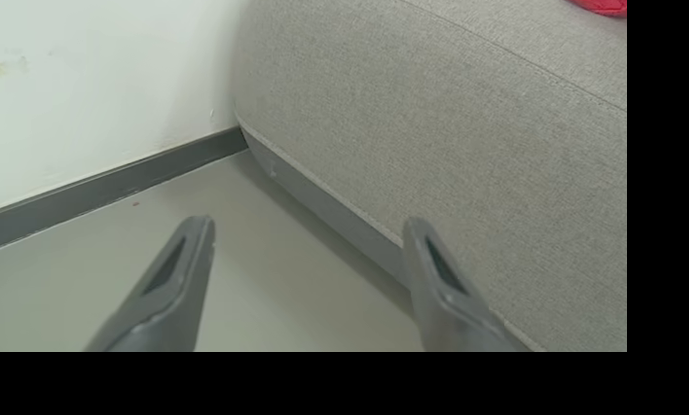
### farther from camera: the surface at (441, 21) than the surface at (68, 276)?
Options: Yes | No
No

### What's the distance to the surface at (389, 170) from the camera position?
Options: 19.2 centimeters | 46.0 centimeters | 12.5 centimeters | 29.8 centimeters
46.0 centimeters

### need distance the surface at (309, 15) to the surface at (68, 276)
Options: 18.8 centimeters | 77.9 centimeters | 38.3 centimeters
38.3 centimeters

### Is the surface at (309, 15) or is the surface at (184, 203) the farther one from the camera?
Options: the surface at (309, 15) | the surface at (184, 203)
the surface at (184, 203)

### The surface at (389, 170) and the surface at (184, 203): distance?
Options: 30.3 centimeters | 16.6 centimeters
30.3 centimeters

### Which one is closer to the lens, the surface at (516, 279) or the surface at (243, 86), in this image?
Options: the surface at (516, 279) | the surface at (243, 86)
the surface at (516, 279)

